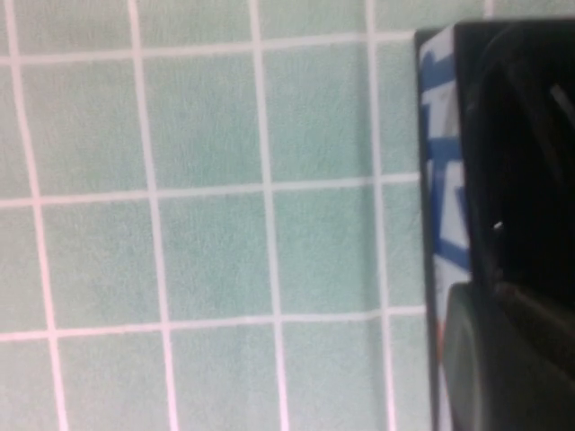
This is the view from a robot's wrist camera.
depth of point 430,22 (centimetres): 20
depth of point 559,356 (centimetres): 9
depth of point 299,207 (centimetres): 20
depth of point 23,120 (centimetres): 20
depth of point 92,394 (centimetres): 21
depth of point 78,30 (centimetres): 20
